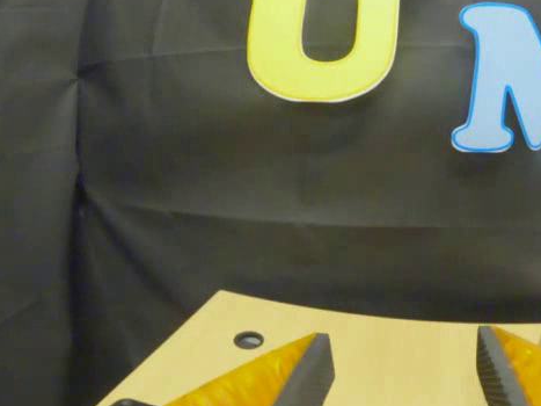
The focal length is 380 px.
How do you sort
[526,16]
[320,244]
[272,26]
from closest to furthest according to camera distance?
1. [526,16]
2. [272,26]
3. [320,244]

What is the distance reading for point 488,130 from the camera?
59.7 centimetres

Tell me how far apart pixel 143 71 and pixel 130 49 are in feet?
0.295

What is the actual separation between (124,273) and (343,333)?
68.9 centimetres

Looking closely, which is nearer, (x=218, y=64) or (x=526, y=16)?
(x=526, y=16)

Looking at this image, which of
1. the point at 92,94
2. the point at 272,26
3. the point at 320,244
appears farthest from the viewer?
the point at 92,94

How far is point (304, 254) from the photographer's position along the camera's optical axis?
0.814 metres

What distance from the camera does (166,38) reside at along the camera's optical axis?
79.7 centimetres

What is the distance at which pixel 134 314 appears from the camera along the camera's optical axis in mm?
1101

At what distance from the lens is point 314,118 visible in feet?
2.367

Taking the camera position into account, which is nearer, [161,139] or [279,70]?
[279,70]

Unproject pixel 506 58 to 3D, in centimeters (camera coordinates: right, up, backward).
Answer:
(43.1, 31.5, -54.4)

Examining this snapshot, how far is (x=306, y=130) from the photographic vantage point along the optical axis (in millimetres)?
734

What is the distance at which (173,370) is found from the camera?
0.602m

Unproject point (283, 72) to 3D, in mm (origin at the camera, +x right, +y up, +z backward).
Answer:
(13, 294, -709)

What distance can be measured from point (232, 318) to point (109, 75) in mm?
740

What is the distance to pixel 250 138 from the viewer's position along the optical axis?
30.69 inches

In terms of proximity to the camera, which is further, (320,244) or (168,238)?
(168,238)

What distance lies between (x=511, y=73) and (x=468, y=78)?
8.9cm

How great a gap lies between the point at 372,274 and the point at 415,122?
1.238 feet

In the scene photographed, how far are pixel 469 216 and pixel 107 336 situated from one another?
1.216 m

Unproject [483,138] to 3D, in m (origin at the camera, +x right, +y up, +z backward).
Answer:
(0.398, 0.138, -0.604)

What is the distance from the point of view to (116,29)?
0.851m
